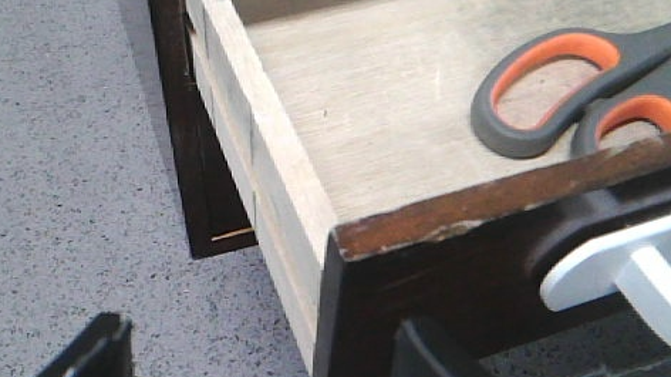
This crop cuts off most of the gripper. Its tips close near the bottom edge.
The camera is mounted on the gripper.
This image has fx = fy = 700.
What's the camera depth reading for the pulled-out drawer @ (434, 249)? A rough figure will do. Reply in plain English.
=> The pulled-out drawer @ (434, 249) has a depth from the camera of 0.15 m.
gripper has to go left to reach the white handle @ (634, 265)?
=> nope
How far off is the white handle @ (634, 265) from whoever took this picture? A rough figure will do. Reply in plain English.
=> From the viewpoint of this photo, the white handle @ (634, 265) is 0.17 m away.
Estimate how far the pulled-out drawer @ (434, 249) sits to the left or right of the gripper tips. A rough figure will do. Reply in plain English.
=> For the fingers to line up with the pulled-out drawer @ (434, 249), the hand should shift 0.04 m to the right.
